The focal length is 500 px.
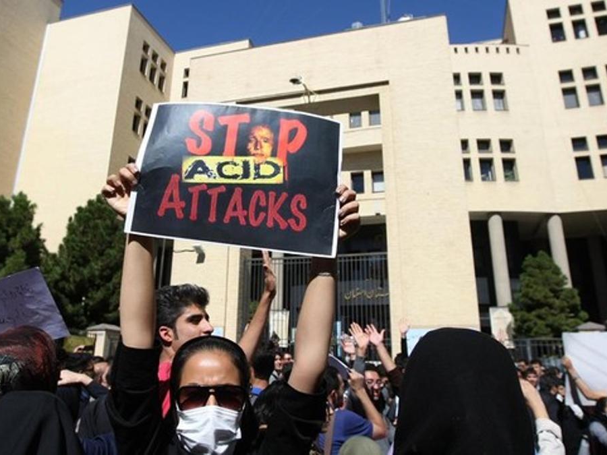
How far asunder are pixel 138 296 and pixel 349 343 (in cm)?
327

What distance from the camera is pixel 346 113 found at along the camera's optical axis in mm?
21885

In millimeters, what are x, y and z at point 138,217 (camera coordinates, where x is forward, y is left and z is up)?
(2331, 767, 47)

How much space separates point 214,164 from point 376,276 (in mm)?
16278

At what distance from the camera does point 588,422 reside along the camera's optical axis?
5821mm

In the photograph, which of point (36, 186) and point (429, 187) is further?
point (36, 186)

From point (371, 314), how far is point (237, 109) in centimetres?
1598

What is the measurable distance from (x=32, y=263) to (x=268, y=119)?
2301 cm

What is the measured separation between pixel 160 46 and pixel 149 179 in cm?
3414

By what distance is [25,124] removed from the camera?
1151 inches

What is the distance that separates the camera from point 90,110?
2787 cm

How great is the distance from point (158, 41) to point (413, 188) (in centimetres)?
2240

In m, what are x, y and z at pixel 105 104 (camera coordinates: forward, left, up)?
(27.64, 10.94, 6.82)

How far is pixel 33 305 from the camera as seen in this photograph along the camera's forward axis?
3.27m

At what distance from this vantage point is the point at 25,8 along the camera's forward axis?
29687 millimetres

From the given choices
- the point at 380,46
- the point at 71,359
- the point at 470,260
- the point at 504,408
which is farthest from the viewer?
the point at 380,46

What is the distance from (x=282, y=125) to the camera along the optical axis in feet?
8.58

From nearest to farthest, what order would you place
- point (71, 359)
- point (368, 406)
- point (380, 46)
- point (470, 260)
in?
point (368, 406) < point (71, 359) < point (470, 260) < point (380, 46)

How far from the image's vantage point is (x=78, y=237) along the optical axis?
22.8 m

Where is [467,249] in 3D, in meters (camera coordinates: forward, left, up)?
(17.74, -5.71, -0.78)

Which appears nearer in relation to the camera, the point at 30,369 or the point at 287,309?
the point at 30,369

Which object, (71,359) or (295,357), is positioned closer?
(295,357)

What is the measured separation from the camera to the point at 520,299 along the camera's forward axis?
23772mm
